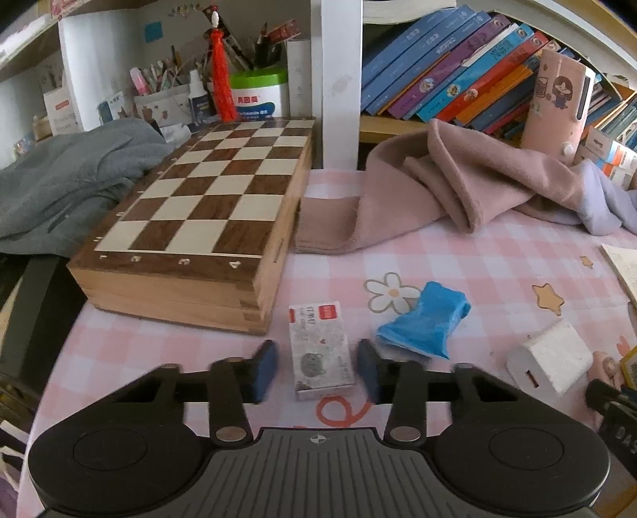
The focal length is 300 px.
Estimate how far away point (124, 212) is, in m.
0.192
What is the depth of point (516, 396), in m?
0.067
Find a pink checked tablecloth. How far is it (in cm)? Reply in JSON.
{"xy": [498, 259], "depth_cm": 22.4}
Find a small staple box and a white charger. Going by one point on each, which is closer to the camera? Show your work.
Small staple box: at (322, 351), depth ≈ 15.5 cm
White charger: at (552, 363), depth ≈ 12.8 cm
Depths: 12.8 < 15.5
Closer to the camera: white charger
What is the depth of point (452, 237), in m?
0.241
